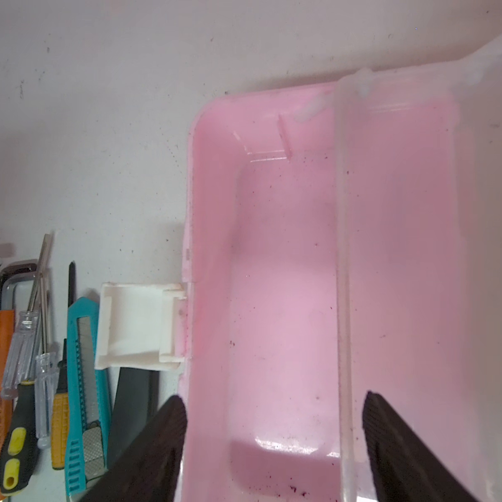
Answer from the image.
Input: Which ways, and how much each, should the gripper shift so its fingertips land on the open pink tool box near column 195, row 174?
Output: I can touch the open pink tool box near column 195, row 174 with my fingertips by moving 0.045 meters left, 0.047 meters up and 0.118 meters forward.
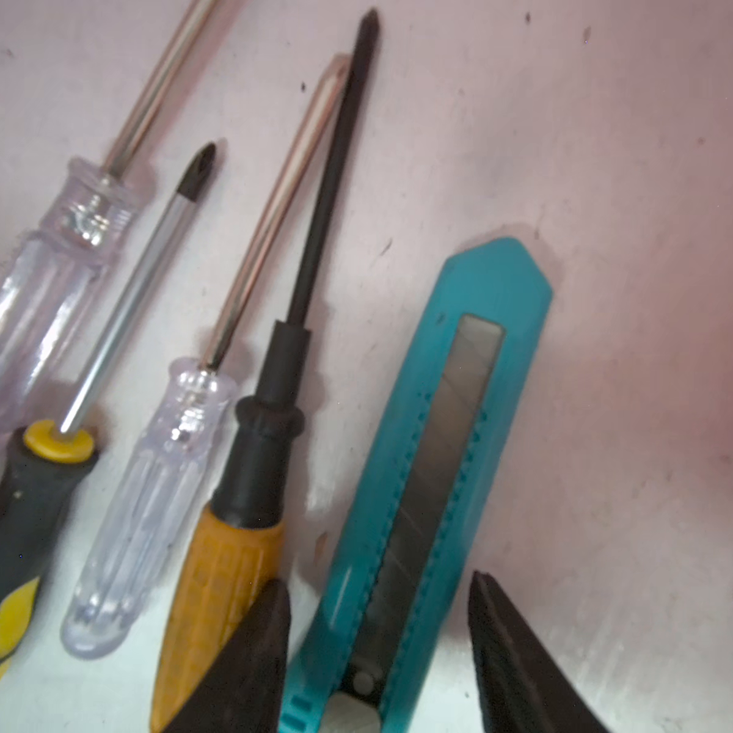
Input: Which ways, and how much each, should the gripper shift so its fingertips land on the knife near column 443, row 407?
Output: I can touch the knife with my fingertips by moving 0.017 meters right, 0.039 meters up and 0.015 meters forward.
